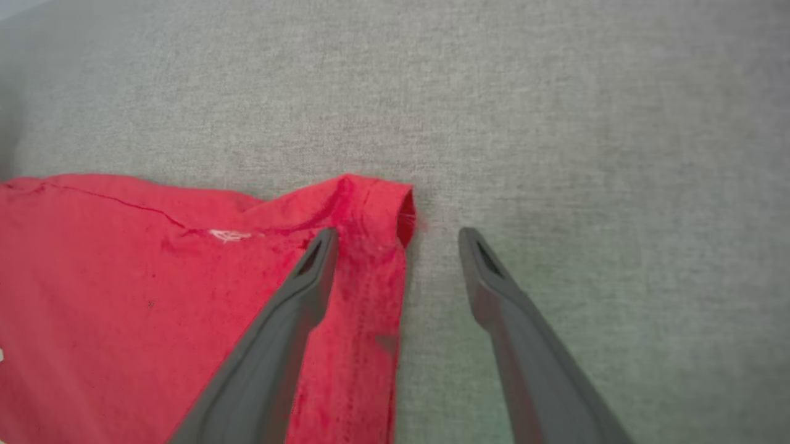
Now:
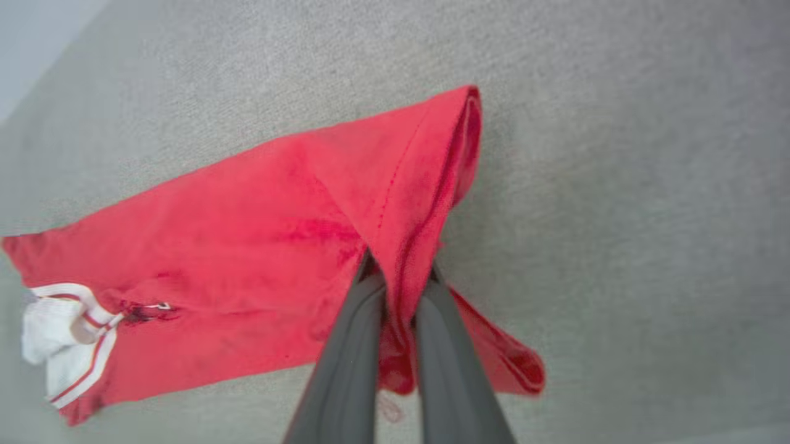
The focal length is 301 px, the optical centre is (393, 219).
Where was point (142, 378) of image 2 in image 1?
out of view
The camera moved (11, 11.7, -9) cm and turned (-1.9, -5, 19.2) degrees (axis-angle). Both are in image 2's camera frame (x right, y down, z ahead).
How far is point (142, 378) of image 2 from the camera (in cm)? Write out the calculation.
Same point in image 1: out of view, so can't triangulate
Depth ≈ 24.5 cm
